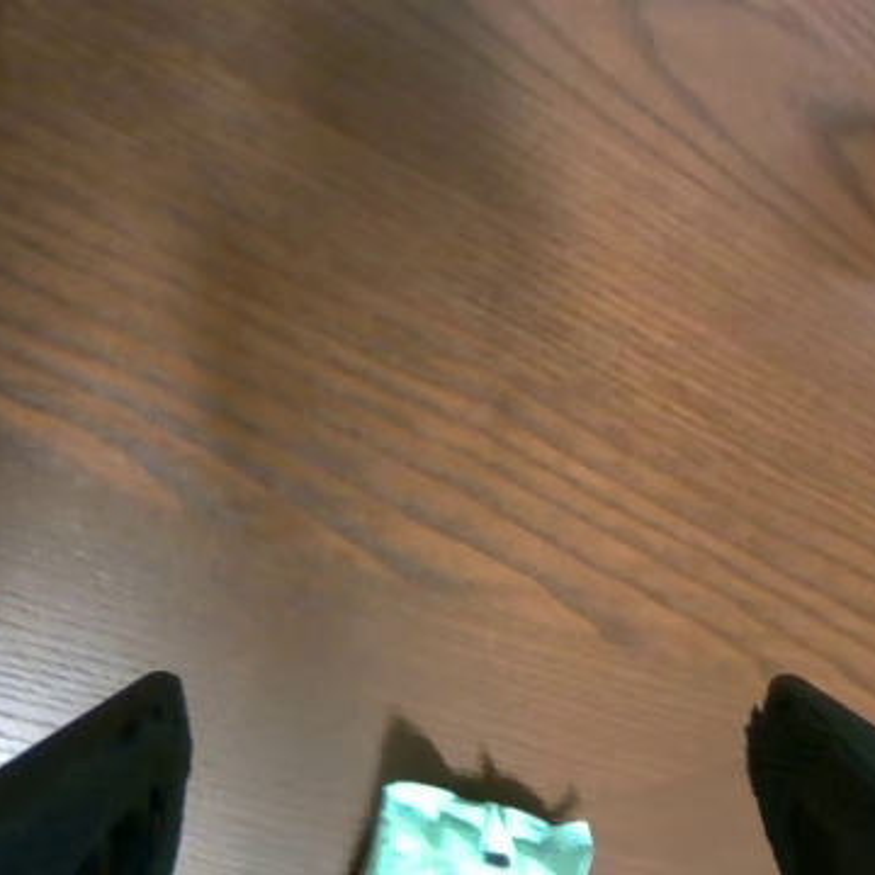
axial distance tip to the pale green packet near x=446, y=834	10.7 centimetres
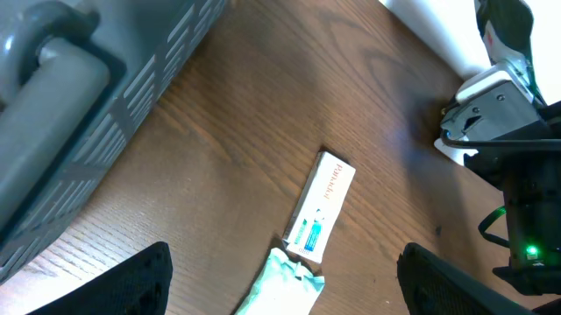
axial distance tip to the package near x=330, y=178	24.0 centimetres
